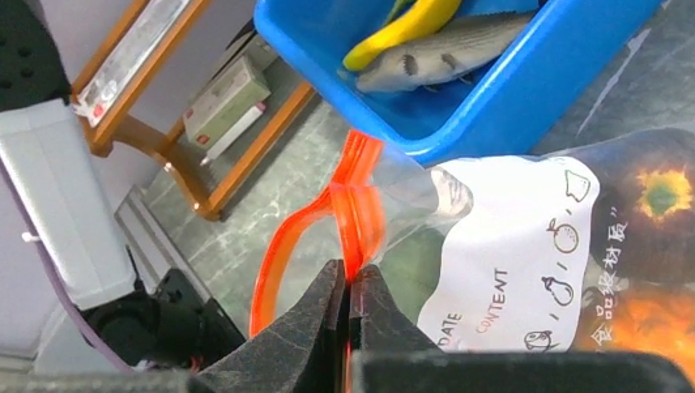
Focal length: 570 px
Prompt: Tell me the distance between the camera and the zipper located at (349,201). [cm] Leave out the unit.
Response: 13.6

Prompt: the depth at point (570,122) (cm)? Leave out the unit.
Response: 44.8

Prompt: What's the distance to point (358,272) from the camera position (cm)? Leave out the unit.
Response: 12.8

